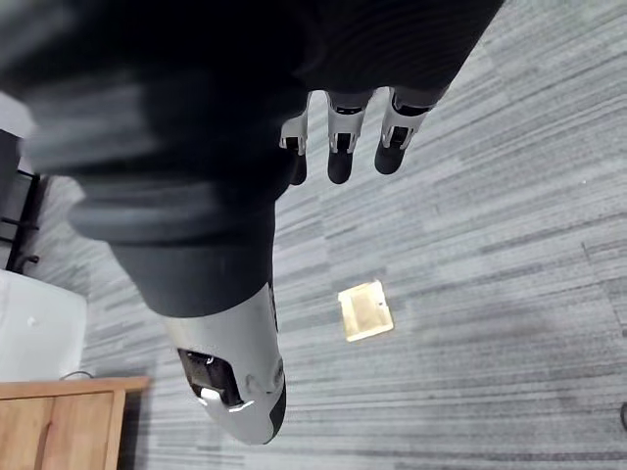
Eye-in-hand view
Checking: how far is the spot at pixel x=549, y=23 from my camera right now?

64.0 centimeters.

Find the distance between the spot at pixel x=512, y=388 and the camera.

The spot at pixel x=512, y=388 sits about 52.1 centimeters away.

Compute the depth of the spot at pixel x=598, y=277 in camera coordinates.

Its depth is about 48.8 centimeters.

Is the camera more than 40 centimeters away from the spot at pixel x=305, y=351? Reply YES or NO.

YES.

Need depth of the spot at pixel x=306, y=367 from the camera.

Its depth is about 78.7 centimeters.

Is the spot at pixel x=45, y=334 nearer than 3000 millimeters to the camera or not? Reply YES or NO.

YES.

